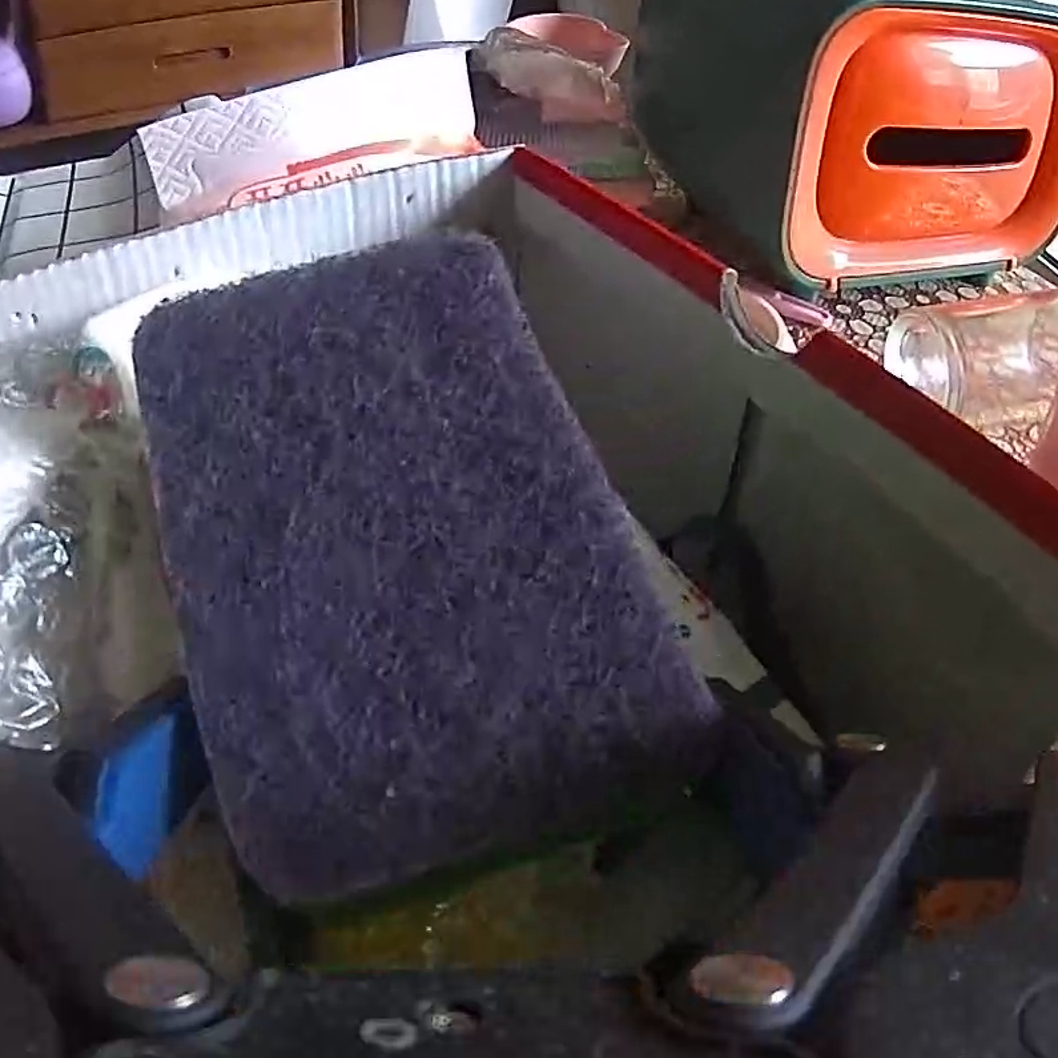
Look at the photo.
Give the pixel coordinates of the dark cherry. dark cherry not visible
